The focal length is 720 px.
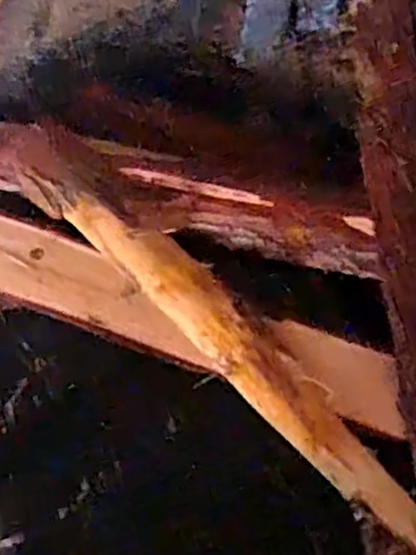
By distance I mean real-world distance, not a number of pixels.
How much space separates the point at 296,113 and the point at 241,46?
8.8 centimetres

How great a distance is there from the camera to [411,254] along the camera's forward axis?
582 millimetres

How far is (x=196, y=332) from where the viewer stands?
0.551 m

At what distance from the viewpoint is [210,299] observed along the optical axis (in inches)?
21.90

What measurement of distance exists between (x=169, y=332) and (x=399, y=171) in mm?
236

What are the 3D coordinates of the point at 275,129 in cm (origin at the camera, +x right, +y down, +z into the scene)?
(7.0, -15.4, 75.3)

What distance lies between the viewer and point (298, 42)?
0.714 m

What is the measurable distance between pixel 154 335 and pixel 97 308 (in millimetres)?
50

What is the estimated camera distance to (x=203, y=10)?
2.265 feet

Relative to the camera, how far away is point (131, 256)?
0.572m

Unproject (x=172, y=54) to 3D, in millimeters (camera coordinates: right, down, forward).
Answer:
(-35, -221, 711)

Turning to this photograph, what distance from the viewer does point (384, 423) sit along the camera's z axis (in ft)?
1.742

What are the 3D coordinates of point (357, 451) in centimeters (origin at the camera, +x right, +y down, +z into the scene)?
(10.6, 12.3, 51.9)

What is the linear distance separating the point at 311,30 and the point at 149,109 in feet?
0.583

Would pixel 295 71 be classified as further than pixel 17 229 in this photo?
Yes

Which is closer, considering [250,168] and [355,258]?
[355,258]

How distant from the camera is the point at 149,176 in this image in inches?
23.81

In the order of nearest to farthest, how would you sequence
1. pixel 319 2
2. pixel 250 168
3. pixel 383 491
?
pixel 383 491 → pixel 319 2 → pixel 250 168

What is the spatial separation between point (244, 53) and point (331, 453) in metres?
0.406

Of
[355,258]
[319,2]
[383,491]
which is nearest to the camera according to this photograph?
[383,491]

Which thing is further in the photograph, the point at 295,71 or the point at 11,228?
the point at 295,71

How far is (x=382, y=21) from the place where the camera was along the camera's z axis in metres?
0.679

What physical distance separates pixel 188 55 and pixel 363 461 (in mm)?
424
